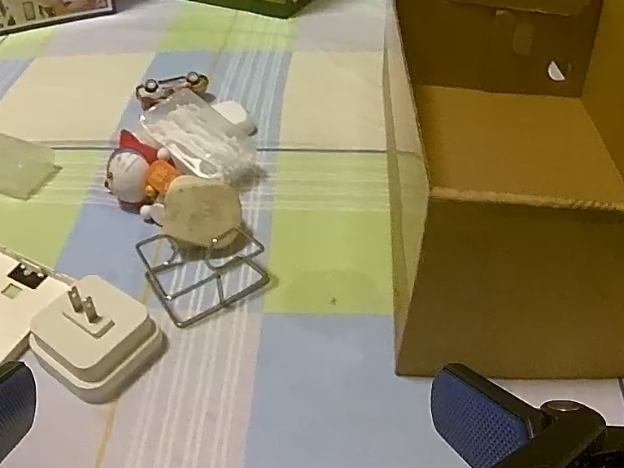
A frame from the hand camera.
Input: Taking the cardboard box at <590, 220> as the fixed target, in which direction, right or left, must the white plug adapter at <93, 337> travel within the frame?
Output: right
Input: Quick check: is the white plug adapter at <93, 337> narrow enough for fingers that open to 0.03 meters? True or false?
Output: false
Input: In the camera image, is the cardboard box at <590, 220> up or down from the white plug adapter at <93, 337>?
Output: up
